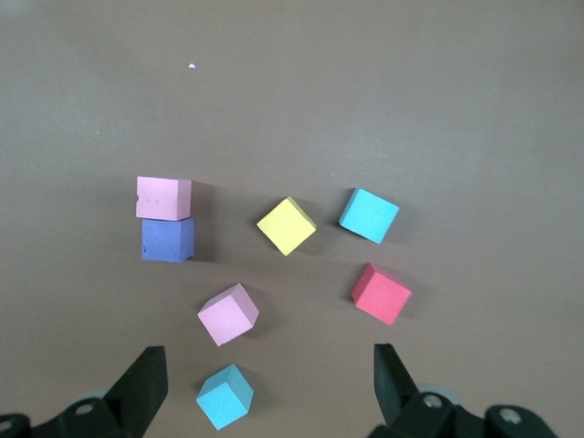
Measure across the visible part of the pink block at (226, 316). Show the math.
Physical span ≈ 7.8 cm
Edges: (207, 329), (251, 301)
Span in the image = sqrt((251 - 207)^2 + (329 - 301)^2) = 52 px
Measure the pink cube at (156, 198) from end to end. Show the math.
Physical span ≈ 7.6 cm
Edges: (137, 197), (190, 201)
Span in the image = sqrt((190 - 137)^2 + (201 - 197)^2) = 53 px
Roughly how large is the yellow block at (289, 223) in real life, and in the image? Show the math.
Physical span ≈ 6.1 cm
Edges: (271, 240), (303, 211)
Span in the image = sqrt((303 - 271)^2 + (240 - 211)^2) = 43 px
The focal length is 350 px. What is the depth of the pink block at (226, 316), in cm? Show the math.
Depth = focal length * physical span / span in the image = 350 * 7.8 / 52 = 52.5 cm
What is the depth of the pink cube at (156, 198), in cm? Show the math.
Depth = focal length * physical span / span in the image = 350 * 7.6 / 53 = 50.2 cm
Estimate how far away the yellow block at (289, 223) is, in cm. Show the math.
Depth = focal length * physical span / span in the image = 350 * 6.1 / 43 = 49.7 cm
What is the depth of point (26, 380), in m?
0.624
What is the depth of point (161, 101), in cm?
55.3
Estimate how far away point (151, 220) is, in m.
0.519
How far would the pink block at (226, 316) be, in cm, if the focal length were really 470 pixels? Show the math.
Depth = focal length * physical span / span in the image = 470 * 7.8 / 52 = 70.5 cm
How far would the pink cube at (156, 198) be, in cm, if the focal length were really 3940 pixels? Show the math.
Depth = focal length * physical span / span in the image = 3940 * 7.6 / 53 = 565.0 cm
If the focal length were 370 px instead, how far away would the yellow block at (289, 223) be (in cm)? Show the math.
Depth = focal length * physical span / span in the image = 370 * 6.1 / 43 = 52.5 cm
